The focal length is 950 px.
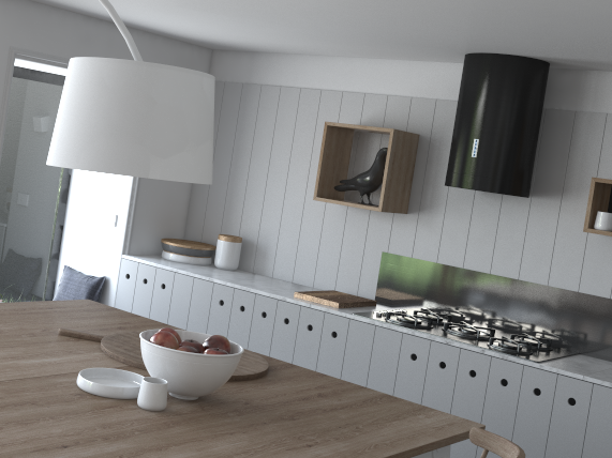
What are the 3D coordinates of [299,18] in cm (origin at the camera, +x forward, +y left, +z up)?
(439, 3, 98)

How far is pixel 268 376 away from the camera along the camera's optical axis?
3.28m

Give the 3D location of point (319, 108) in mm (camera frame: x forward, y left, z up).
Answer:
(5777, -82, 734)

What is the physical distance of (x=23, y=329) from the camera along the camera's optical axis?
11.0 feet

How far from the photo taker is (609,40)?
393cm

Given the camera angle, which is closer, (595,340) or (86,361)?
(86,361)

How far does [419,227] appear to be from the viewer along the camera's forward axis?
212 inches

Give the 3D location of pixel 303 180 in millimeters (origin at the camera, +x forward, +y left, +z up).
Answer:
(5828, 16, 299)

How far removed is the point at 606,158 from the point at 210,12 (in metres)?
2.07

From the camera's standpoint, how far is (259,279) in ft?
18.9

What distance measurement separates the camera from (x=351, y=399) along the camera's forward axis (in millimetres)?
3154

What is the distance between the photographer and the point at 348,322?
496 cm

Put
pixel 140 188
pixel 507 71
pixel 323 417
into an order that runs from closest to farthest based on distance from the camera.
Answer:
pixel 323 417
pixel 507 71
pixel 140 188

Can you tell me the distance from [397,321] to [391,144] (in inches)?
37.8

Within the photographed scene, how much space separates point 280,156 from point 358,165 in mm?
564

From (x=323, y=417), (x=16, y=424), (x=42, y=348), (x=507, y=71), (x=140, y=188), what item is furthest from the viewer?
(x=140, y=188)

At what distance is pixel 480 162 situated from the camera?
4758 millimetres

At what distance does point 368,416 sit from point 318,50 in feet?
10.0

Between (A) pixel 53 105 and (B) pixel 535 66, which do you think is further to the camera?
(A) pixel 53 105

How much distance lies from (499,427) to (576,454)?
1.13 ft

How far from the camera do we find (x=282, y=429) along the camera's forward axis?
2672 mm

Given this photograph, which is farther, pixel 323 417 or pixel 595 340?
pixel 595 340

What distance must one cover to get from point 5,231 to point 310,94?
2.10 meters
